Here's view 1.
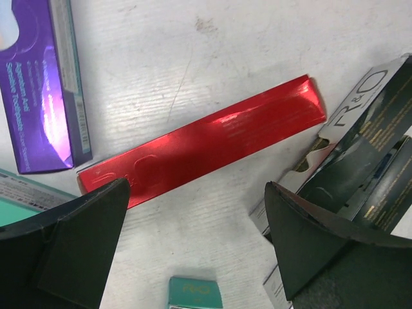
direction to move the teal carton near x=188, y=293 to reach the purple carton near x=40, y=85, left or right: left
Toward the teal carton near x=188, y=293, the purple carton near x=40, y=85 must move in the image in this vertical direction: down.
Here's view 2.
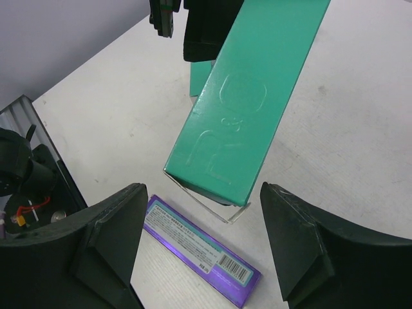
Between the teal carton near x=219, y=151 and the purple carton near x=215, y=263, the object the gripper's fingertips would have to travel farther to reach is the purple carton.
